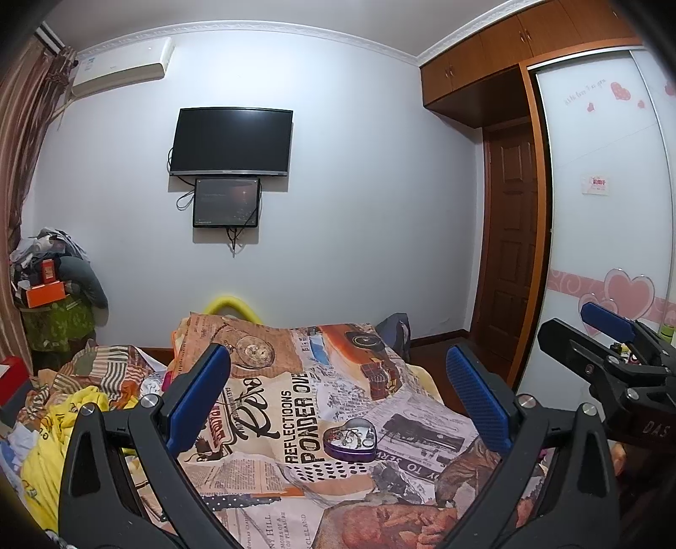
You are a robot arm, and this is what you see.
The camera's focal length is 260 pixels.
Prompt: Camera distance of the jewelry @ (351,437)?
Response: About 41.7 centimetres

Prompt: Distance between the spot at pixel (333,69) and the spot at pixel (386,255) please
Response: About 146.6 centimetres

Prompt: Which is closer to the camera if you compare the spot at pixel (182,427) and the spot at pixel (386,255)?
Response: The spot at pixel (182,427)

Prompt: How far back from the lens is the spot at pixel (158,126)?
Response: About 116.2 centimetres

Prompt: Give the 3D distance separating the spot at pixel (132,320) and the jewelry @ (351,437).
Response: About 164.7 centimetres

